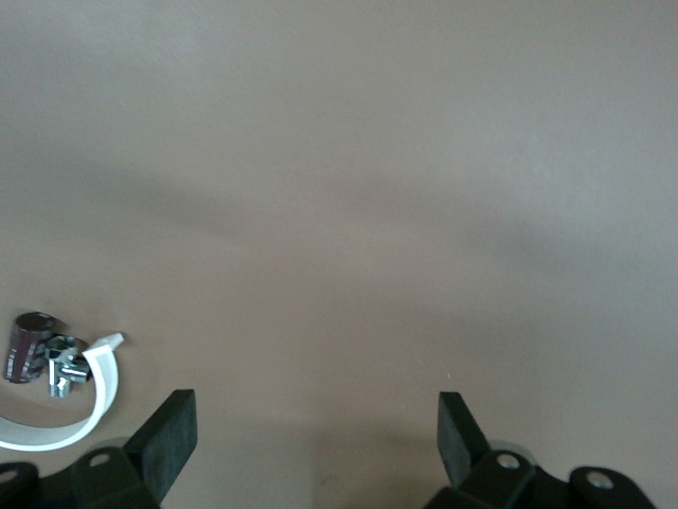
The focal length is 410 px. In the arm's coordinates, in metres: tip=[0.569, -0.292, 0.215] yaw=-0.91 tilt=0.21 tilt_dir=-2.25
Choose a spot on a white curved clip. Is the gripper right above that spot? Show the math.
White curved clip: pixel (104, 385)
Going straight down, the gripper lands at: (319, 259)
Offset right in the picture ≈ -0.204 m
Offset up in the picture ≈ -0.110 m
Picture right, in the arm's axes = (cos(yaw), sin(yaw)) = (cos(-0.91), sin(-0.91)) = (0.614, -0.790)
Picture up, in the arm's axes = (-sin(yaw), cos(yaw)) = (0.790, 0.614)
Move = offset right × picture right + offset up × picture up = -0.204 × (0.614, -0.790) + (-0.110) × (0.790, 0.614) = (-0.212, 0.094) m
New position = tip + move = (0.569, -0.292) + (-0.212, 0.094) = (0.357, -0.198) m
Distance to move = √((-0.212)² + 0.094²) = 0.232 m
Lined up (within 0.02 m)? 0.232 ≥ 0.02, so no
